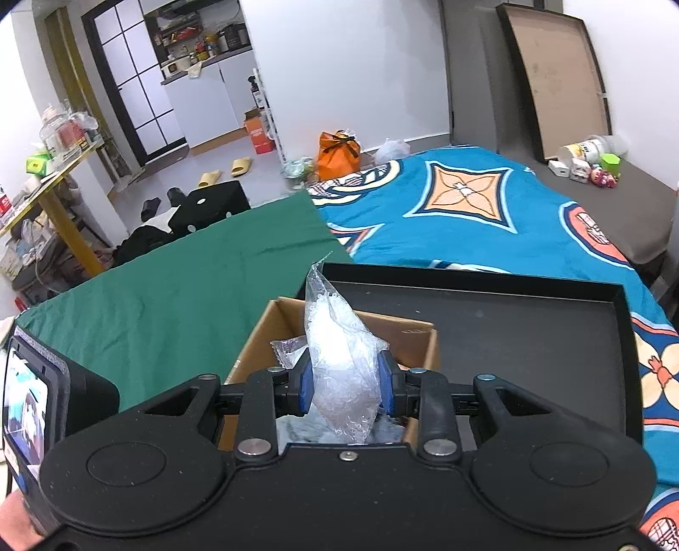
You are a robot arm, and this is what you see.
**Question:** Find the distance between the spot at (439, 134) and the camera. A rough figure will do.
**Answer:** 159 cm.

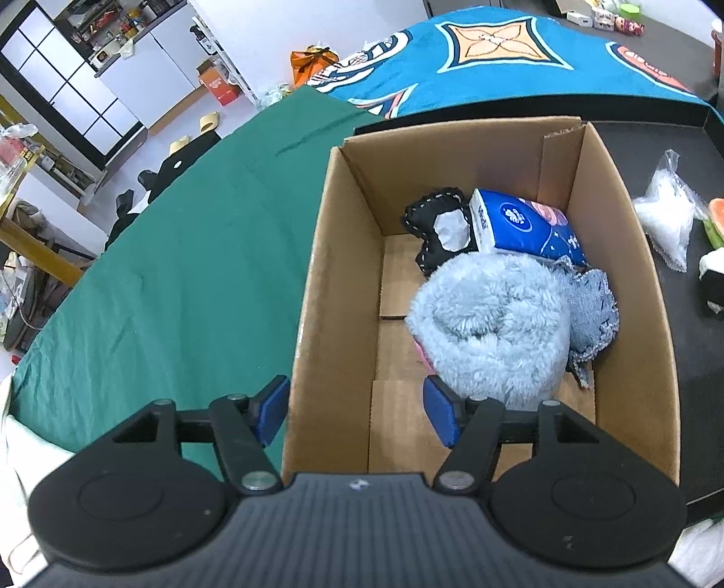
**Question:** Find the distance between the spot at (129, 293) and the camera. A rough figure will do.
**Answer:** 41 cm.

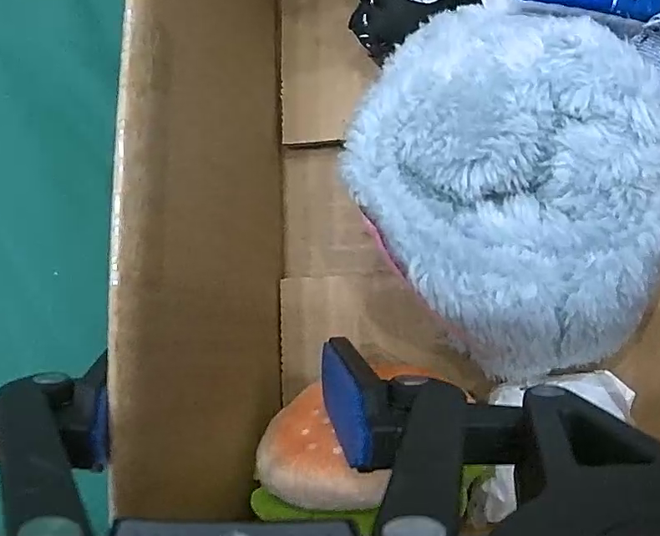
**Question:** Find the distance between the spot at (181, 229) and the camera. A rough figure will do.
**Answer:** 13 cm.

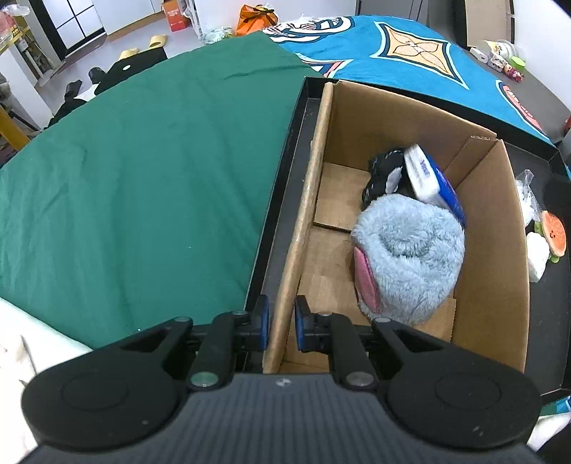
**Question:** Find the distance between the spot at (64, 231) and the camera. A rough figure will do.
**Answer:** 27 cm.

